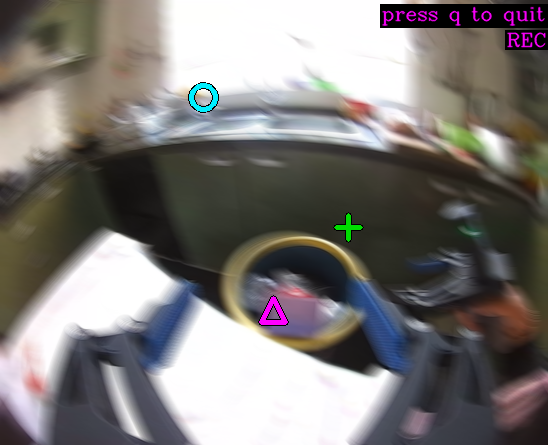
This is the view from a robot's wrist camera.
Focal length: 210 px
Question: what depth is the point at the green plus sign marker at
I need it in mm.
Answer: 703

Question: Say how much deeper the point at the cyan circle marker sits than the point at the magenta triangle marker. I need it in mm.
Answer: 773

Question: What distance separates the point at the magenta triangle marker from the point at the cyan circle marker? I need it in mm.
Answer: 1227

